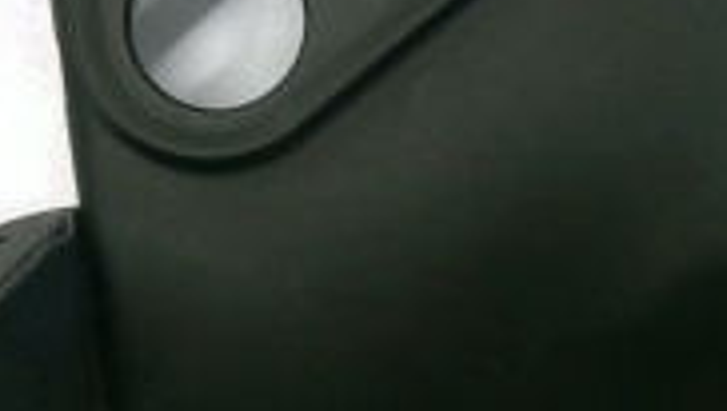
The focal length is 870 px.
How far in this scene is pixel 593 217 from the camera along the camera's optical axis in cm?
8.2

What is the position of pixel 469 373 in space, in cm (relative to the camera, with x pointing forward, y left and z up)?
(8.3, -1.0, -1.6)

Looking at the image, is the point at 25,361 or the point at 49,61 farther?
the point at 49,61

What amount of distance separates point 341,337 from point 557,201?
24 millimetres

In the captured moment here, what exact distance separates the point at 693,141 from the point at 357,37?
3.4cm

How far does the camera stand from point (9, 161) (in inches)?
3.99

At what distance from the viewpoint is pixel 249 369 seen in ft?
0.276

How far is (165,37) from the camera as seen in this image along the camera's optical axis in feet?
0.327

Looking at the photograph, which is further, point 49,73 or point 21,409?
point 49,73

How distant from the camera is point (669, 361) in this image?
0.272ft

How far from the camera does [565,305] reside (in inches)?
3.26

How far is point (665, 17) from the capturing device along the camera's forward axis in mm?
82

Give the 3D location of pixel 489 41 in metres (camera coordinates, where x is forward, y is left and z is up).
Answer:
(0.082, -0.012, 0.016)

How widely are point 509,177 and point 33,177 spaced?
56 millimetres

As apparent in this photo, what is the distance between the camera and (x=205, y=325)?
0.276ft

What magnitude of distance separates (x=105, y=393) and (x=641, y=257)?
0.054 metres

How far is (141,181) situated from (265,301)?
1.7 cm

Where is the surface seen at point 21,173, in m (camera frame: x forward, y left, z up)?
(0.101, 0.040, 0.004)

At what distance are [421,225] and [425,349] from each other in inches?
0.47

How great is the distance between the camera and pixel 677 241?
82 millimetres
